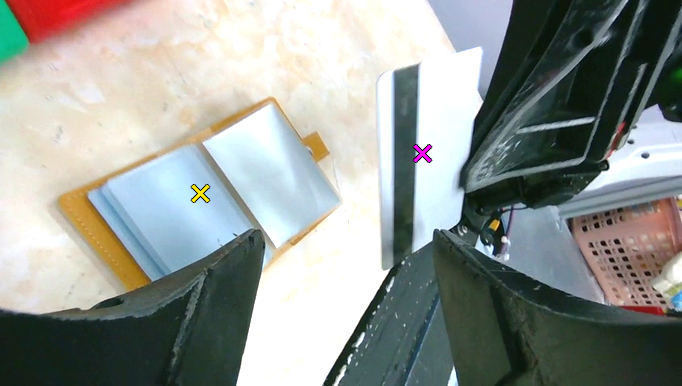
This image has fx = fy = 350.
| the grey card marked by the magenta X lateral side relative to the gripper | Right |
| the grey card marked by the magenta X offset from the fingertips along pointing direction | 19 mm |
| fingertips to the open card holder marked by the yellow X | 116 mm |
